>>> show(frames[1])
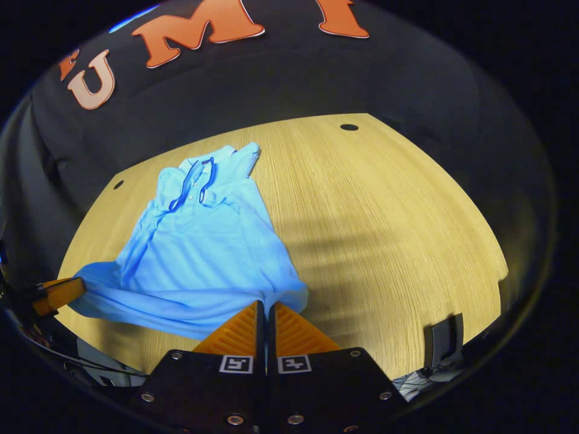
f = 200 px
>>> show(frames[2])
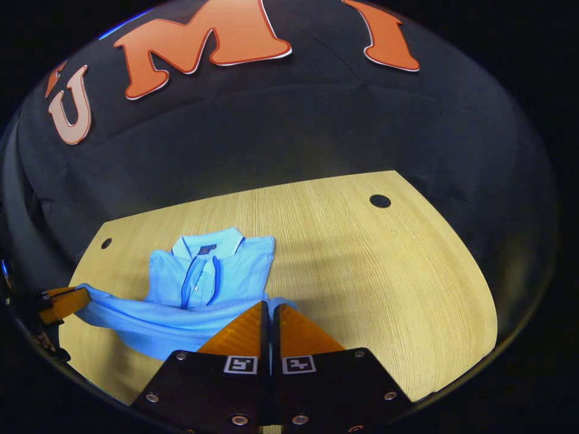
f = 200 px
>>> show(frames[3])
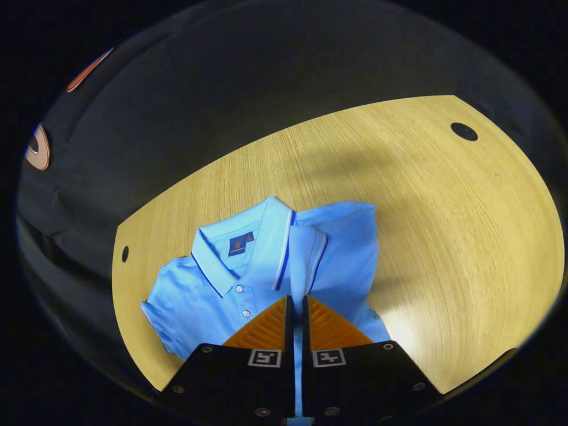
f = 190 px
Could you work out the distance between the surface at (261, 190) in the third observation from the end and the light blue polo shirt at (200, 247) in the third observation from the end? 15.4 centimeters
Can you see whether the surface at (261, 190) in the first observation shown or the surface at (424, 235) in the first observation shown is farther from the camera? The surface at (261, 190) in the first observation shown
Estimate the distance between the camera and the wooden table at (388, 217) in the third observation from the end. 26.3 centimeters
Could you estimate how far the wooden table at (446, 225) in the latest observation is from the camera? 14.8 centimeters
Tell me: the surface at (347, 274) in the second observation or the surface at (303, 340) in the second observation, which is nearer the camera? The surface at (303, 340) in the second observation
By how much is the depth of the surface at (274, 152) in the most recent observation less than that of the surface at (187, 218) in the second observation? 16.5 centimeters
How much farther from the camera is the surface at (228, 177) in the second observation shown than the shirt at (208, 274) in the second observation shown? 16.6 centimeters
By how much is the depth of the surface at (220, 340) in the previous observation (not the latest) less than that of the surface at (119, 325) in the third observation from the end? 8.4 centimeters
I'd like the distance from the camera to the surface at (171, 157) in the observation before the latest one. 38.6 centimeters
